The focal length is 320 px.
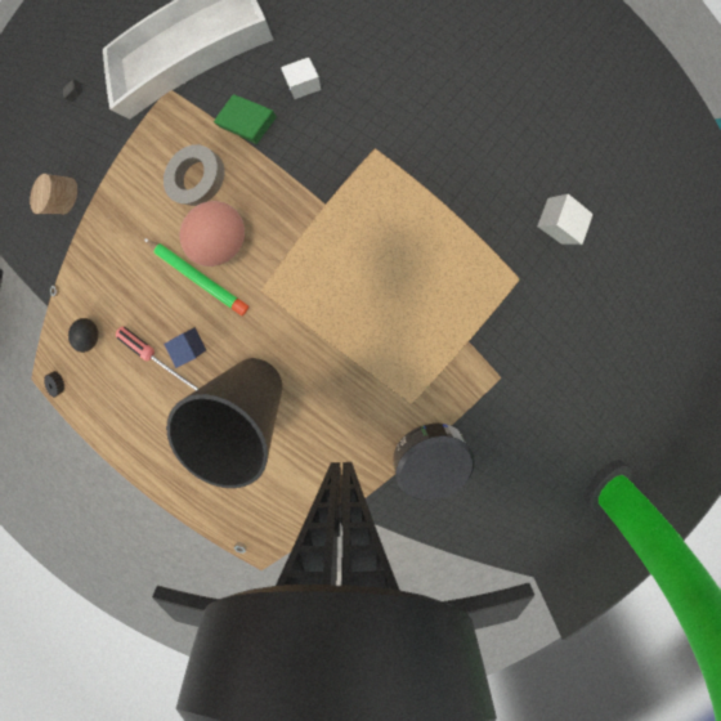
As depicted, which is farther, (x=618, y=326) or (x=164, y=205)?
(x=618, y=326)

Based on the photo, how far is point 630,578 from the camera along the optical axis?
0.989 ft

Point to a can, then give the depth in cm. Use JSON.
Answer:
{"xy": [433, 461], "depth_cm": 30.3}

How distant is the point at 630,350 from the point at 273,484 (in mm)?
482

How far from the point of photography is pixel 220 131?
228 millimetres

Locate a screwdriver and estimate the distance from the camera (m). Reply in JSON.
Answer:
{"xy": [144, 350], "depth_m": 0.279}

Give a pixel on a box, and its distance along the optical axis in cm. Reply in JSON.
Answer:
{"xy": [392, 277], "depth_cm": 24.4}

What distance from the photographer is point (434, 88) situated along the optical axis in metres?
0.22

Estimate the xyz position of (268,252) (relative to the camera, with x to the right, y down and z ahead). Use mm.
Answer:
(-83, -97, 269)

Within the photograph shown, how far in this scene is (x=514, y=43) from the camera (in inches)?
7.58

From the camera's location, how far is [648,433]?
0.35 metres

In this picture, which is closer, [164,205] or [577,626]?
[164,205]

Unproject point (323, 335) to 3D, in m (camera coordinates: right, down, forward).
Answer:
(-0.030, -0.020, 0.258)

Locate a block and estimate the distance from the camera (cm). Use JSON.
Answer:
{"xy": [186, 346], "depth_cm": 26.7}

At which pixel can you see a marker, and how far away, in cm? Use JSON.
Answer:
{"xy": [198, 278], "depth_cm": 26.2}

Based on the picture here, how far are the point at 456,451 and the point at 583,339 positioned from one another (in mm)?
197

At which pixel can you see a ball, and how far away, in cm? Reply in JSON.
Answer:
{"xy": [211, 233], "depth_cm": 21.1}

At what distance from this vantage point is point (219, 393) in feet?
0.65

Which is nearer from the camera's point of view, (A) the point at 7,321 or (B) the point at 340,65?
(B) the point at 340,65

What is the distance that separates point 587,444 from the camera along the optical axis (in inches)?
13.84

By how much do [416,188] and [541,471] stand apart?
37.2cm

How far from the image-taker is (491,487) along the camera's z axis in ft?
1.19

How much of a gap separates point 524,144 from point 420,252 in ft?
0.57
